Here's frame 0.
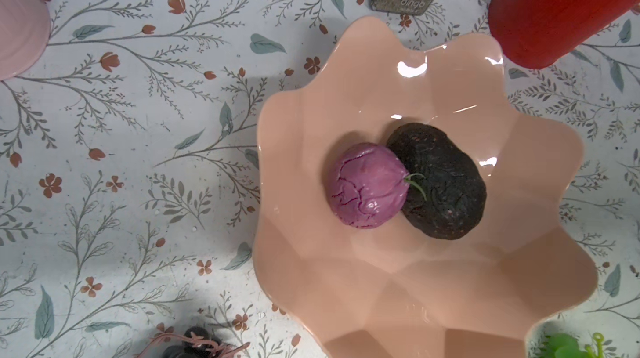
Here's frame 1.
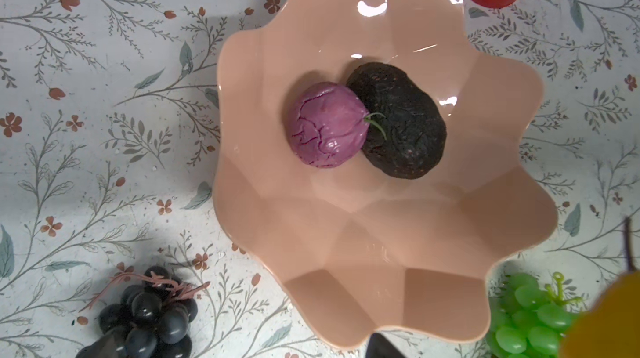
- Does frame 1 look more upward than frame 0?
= no
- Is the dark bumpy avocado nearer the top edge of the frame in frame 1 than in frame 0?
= yes
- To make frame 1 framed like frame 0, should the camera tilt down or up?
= up
